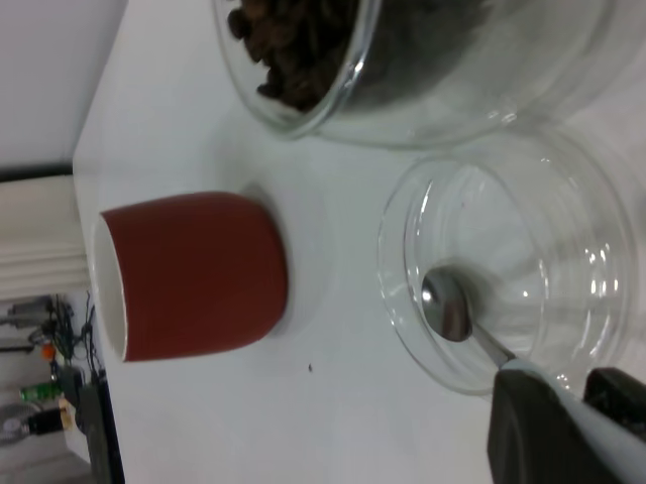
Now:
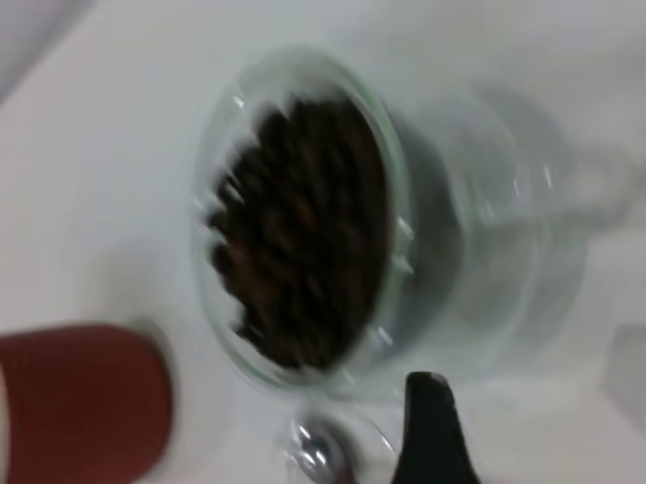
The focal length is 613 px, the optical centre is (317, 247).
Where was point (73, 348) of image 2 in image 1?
[180, 211]
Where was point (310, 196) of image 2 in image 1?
out of view
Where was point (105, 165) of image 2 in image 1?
[195, 47]
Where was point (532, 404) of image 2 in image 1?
[644, 124]
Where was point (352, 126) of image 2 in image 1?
out of view
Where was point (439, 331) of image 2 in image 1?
[522, 75]
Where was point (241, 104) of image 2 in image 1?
out of view
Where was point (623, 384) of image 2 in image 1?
out of view
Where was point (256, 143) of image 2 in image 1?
out of view
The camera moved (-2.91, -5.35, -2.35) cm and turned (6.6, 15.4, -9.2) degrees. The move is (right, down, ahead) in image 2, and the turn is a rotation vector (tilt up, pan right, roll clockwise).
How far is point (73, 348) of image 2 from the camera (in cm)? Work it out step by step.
Same point in image 1: (180, 211)
Lens distortion: small
Without the rotation = (180, 211) rotated by (-6.6, -15.4, 9.2) degrees = (-5, 244)
Disparity in y = 244 - 348 = -104 px
Pixels from centre = 244 - 247 = -3 px
Depth = (focal length * move down - pixels from centre * move ahead) / disparity = (613 * (-5.35) - (-3) * (-2.35)) / (-104) = (-3279.55 - 7.05) / (-104) = -3286.6 / (-104) = 31.6 cm
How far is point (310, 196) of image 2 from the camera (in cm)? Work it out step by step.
Same point in image 1: out of view, so can't triangulate
Depth by eye ≈ 17.0 cm
